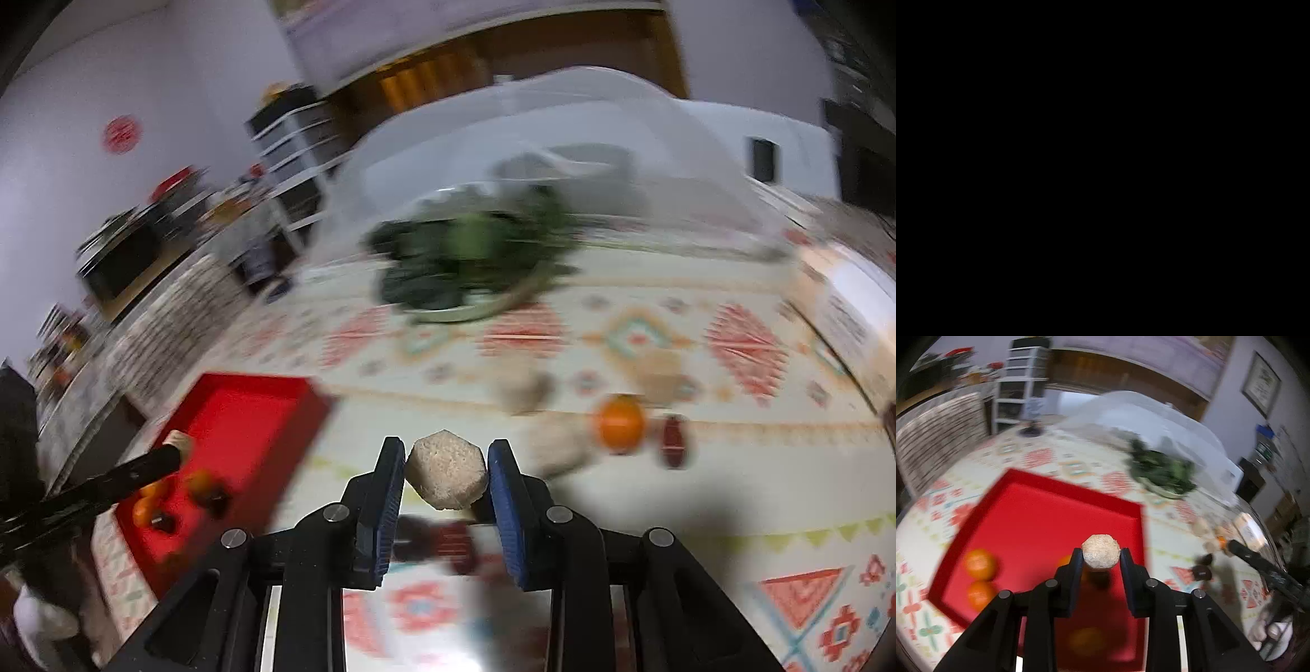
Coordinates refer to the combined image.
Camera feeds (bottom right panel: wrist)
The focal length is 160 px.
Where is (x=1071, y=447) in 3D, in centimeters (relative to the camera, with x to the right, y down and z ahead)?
(-8.3, -17.5, 40.1)

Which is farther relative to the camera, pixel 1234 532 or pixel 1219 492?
pixel 1219 492

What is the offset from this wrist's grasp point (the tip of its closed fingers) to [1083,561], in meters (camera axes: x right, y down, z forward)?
(-0.013, 0.002, -0.019)

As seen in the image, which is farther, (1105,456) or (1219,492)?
(1219,492)

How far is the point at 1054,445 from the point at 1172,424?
0.416 m

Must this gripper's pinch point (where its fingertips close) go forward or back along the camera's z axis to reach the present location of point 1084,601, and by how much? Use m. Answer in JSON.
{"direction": "forward", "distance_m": 0.029}

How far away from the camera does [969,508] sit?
0.617ft

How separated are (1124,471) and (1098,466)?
71mm

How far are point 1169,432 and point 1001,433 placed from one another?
1.876 feet

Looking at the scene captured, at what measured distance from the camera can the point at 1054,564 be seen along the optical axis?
18.0 cm

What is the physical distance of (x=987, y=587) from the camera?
113mm

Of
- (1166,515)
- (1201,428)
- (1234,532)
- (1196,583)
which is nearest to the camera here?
(1196,583)

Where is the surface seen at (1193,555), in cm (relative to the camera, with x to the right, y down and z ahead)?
(17.6, 8.5, 26.1)

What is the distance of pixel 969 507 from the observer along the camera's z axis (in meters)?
0.188

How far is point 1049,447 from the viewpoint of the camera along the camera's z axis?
1.214 feet

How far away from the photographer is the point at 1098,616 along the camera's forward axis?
151 mm

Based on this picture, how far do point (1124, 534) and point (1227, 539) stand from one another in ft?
1.077

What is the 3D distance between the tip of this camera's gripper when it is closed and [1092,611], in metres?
0.082

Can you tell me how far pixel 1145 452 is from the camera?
36.3 cm

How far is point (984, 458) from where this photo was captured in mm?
275

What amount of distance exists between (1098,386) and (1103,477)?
1.382 m

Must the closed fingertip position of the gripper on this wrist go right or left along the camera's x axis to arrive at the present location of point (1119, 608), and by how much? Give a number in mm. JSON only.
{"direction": "right", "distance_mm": 21}

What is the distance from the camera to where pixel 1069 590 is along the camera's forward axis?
0.255 feet

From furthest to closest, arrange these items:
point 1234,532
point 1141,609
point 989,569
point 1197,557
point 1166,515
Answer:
1. point 1234,532
2. point 1166,515
3. point 1197,557
4. point 989,569
5. point 1141,609

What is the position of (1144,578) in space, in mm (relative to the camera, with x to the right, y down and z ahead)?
(25, 40, 86)

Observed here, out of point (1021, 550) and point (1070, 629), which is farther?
point (1021, 550)

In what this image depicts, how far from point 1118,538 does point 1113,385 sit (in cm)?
151.4
